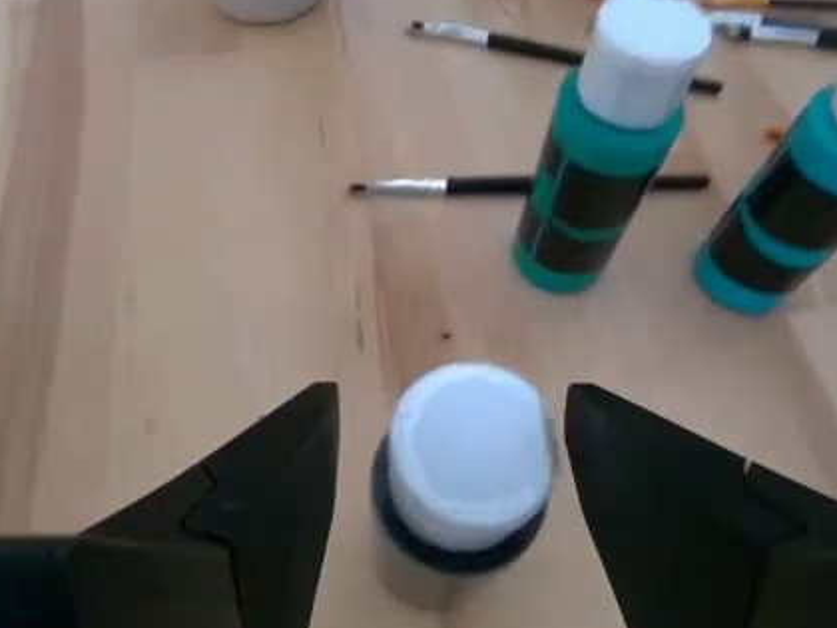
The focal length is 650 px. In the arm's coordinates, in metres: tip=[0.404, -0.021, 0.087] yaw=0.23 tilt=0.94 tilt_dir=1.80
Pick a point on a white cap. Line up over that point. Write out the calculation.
White cap: pixel (465, 463)
Where the gripper would land: (457, 421)
Gap right in the image ~ 0.001 m
Gap up in the image ~ -0.006 m
Image right, in the arm's axes = (cos(yaw), sin(yaw)) = (cos(0.23), sin(0.23)) = (0.974, 0.228)
Image up, in the arm's axes = (-sin(yaw), cos(yaw)) = (-0.228, 0.974)
Move = gap right * image right + gap up * image up = 0.001 * (0.974, 0.228) + (-0.006) * (-0.228, 0.974) = (0.002, -0.006) m
Target = tip + move = (0.404, -0.021) + (0.002, -0.006) = (0.406, -0.027) m
Length of the move = sqrt(0.002**2 + (-0.006)**2) = 0.006 m
Already lined up (within 0.02 m)? 0.006 < 0.02, so yes
